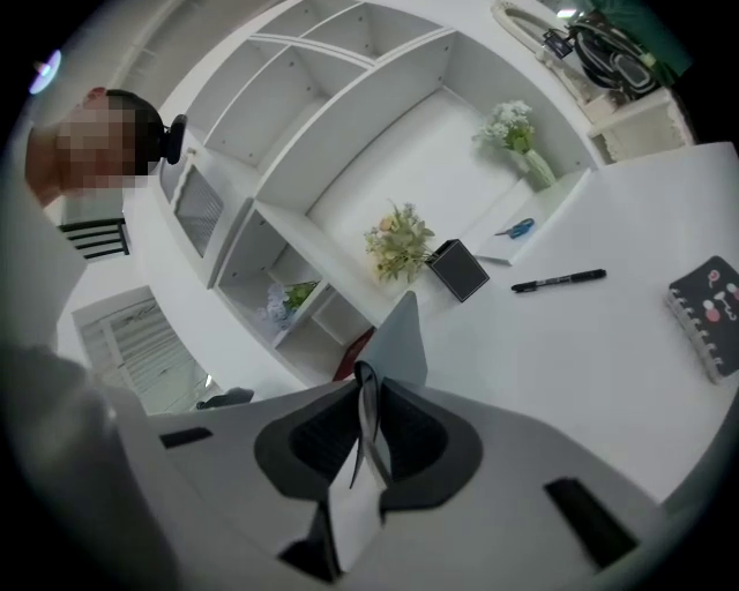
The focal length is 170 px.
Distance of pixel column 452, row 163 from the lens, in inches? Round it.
Approximately 18 in.
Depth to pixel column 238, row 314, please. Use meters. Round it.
Approximately 0.41 m.
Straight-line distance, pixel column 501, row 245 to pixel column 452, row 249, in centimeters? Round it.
Approximately 17 cm.
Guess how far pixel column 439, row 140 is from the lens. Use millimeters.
Approximately 435 mm.
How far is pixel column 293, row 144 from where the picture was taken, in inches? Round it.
Approximately 11 in.
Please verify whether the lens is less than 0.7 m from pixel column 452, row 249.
Yep.
